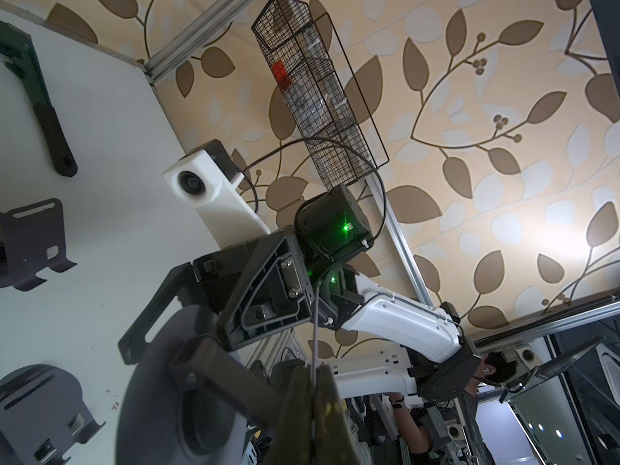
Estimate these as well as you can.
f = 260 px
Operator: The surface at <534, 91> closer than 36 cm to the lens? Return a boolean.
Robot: false
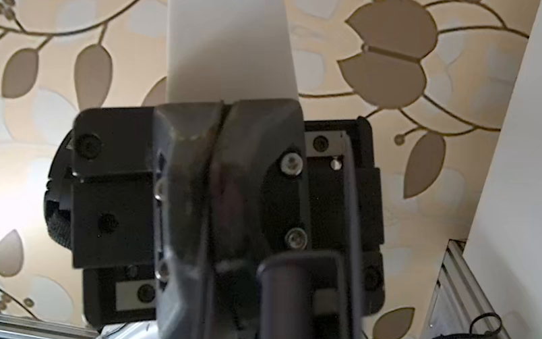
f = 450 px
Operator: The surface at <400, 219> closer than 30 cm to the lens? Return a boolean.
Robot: false
